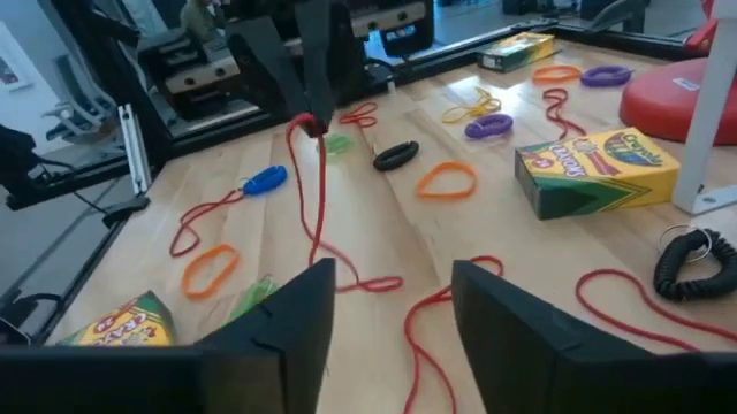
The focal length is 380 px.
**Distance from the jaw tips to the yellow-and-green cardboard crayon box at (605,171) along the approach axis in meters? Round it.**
approximately 0.17 m

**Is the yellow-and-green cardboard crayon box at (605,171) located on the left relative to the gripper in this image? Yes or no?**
no

